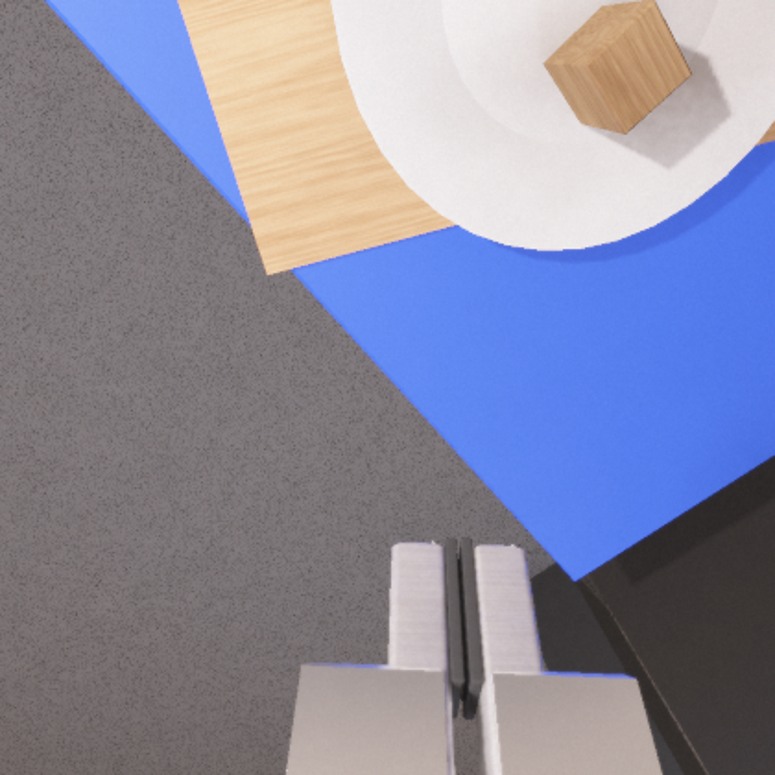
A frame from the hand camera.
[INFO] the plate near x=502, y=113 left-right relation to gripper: right
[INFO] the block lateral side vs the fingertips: right
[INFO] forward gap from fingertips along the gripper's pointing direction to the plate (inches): 10.4
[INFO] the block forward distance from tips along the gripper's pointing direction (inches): 9.0
